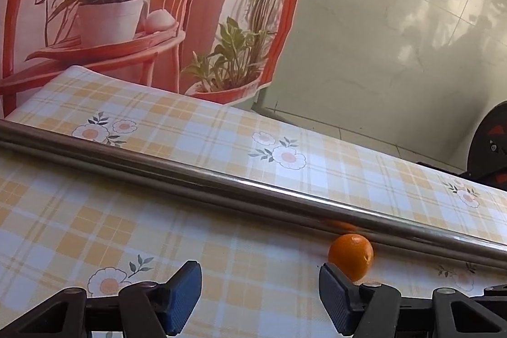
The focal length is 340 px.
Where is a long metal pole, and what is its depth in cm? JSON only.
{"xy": [206, 186], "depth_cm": 27.3}
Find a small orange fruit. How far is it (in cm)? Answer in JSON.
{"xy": [352, 253], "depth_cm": 24.5}
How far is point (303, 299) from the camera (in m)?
0.24
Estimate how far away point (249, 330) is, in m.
0.21
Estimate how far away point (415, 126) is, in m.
1.41
